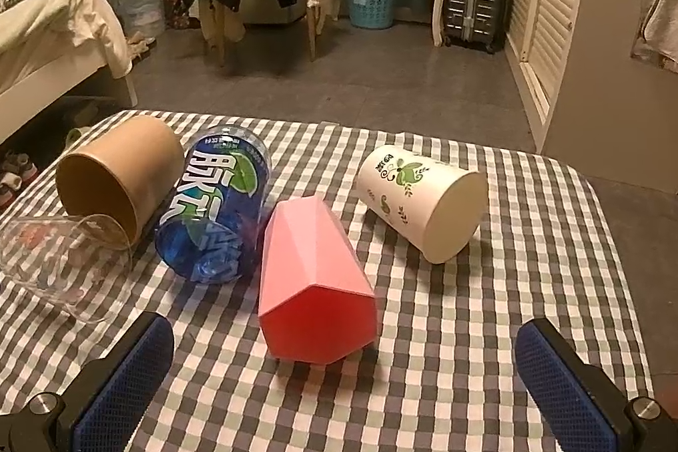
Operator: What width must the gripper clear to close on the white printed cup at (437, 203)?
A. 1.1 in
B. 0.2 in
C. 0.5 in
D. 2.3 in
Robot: D. 2.3 in
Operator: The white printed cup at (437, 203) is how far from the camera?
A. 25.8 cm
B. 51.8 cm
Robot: A. 25.8 cm
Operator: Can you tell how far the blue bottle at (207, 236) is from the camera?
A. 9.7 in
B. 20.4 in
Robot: A. 9.7 in
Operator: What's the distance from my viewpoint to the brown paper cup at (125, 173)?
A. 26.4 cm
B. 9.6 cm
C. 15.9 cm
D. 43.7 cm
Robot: A. 26.4 cm
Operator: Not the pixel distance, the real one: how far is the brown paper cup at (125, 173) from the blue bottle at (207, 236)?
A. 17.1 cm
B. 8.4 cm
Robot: B. 8.4 cm
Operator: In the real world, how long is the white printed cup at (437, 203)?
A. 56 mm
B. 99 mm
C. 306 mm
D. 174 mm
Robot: B. 99 mm
